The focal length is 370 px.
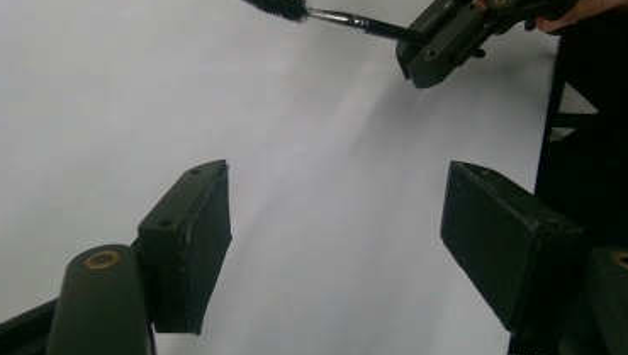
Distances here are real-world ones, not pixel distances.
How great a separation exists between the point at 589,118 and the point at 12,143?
41.0 cm

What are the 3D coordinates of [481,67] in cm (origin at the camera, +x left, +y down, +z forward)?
(-13.1, -8.6, 29.4)

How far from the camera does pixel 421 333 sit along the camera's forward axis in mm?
194

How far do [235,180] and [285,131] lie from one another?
42 millimetres

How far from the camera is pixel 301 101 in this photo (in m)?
0.22

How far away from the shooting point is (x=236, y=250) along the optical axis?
172 mm

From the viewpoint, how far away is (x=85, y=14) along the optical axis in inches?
7.30

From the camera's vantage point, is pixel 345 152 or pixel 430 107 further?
pixel 430 107

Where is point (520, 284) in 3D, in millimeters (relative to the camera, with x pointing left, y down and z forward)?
(-40, 21, 73)

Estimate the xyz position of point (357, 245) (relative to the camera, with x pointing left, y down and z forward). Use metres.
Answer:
(-0.023, 0.036, 0.198)

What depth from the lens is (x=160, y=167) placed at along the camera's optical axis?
0.17 m

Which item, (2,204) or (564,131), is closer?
(2,204)

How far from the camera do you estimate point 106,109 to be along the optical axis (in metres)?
0.17

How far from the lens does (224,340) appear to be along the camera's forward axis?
0.16m

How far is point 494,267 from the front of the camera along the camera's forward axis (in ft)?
0.27

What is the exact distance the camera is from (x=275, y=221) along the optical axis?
184 mm

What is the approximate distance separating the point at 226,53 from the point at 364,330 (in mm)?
167

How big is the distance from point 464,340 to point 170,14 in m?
0.24

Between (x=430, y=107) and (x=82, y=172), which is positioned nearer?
(x=82, y=172)

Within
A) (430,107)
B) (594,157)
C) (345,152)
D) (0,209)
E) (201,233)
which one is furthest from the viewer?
(594,157)

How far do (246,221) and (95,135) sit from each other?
80mm

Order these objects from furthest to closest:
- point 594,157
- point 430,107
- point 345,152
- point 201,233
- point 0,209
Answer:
1. point 594,157
2. point 430,107
3. point 345,152
4. point 0,209
5. point 201,233

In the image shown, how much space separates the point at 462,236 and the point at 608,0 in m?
0.17
